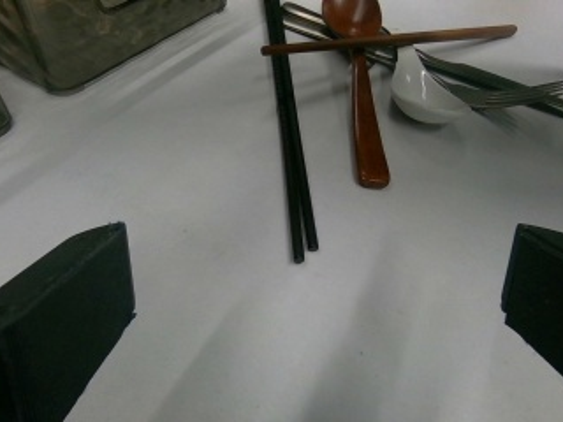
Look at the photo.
Question: Is the white ceramic spoon located at (424, 87) less than 40 cm out from the lens?
Answer: Yes

Question: Find the real distance, not the image one, between the brown wooden spoon located at (363, 97) and the surface at (213, 319). I need it in cm.
Answer: 14.6

Question: Any idea how far the white ceramic spoon located at (424, 87) is from the surface at (215, 129), in cm?
Answer: 12.7

Question: Looking at this photo, would you say the surface at (226, 324) is nearer to the camera than the fork located at (484, 97)?
Answer: Yes

Question: What's the depth to the surface at (139, 108), in cm?
Answer: 19.7

Question: Which one is more distant from the lens: the surface at (356, 264) or the surface at (215, 129)?
Answer: surface at (215, 129)

Question: Say how far the surface at (356, 264) is from the fork located at (484, 97). I need it in cm.
Answer: 15.7

